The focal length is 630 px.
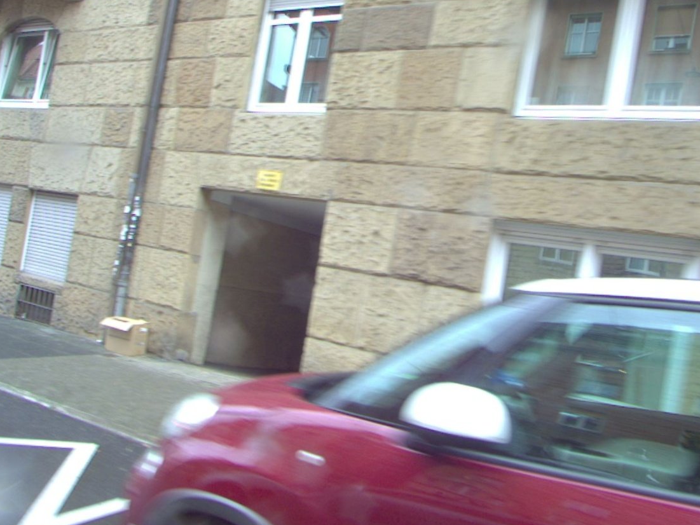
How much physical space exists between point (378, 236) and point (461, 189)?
1.11m

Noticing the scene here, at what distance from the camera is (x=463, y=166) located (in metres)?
6.77

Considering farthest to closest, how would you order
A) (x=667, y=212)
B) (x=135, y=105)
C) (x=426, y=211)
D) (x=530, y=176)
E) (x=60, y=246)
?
1. (x=60, y=246)
2. (x=135, y=105)
3. (x=426, y=211)
4. (x=530, y=176)
5. (x=667, y=212)

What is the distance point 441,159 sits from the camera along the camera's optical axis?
6914 millimetres

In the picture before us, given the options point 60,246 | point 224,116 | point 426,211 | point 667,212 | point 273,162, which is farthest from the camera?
point 60,246

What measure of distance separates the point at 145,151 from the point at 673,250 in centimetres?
712

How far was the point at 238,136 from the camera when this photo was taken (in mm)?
8512

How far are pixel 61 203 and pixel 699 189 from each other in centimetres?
947

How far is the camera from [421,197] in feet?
22.9

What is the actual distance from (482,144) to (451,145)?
0.35 metres

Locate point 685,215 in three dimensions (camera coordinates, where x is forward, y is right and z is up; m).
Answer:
(5.56, 3.00, 0.40)

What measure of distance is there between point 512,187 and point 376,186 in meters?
1.60

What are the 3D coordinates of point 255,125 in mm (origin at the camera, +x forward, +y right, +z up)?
(8362, -1248, 1740)

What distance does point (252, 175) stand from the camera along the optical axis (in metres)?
8.32

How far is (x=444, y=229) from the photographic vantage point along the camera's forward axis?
22.3 feet

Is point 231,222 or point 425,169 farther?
point 231,222

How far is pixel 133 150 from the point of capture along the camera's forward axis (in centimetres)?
967

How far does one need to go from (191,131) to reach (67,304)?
3.47 meters

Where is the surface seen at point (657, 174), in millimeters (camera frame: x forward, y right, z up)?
(5716, 2822, 774)

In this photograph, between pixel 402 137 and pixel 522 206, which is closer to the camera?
pixel 522 206

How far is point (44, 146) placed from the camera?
1081 cm

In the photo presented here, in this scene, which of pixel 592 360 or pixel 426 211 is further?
pixel 426 211

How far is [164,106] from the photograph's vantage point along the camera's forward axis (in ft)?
30.8
